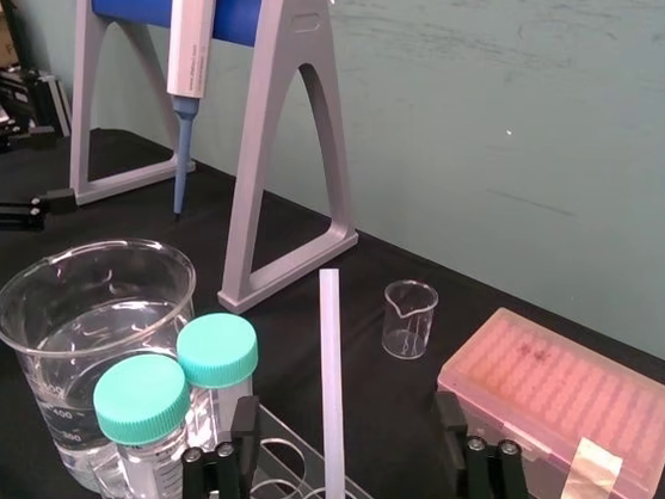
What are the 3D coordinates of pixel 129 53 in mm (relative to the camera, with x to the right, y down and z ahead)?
(-520, -504, 1179)

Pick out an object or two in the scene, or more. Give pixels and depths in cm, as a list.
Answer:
- rod (330, 384): 15.6 cm

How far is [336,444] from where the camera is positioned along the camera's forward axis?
0.150 meters

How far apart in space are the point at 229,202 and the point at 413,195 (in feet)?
1.106

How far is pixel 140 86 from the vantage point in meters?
1.211

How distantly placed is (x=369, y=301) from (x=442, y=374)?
14.2 cm

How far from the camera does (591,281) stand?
650mm

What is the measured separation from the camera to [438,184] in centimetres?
74.1

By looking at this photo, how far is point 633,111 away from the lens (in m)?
0.538

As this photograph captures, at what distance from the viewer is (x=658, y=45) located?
1.644 ft

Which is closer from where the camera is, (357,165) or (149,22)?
(149,22)

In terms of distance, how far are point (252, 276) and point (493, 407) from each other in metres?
0.230

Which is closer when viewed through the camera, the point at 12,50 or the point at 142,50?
the point at 142,50

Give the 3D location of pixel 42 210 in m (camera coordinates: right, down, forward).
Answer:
(-0.210, -0.028, 0.331)

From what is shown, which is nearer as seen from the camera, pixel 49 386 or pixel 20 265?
pixel 49 386

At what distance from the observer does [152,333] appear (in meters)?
0.209

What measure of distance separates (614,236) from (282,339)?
0.469m

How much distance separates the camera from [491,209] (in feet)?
2.302
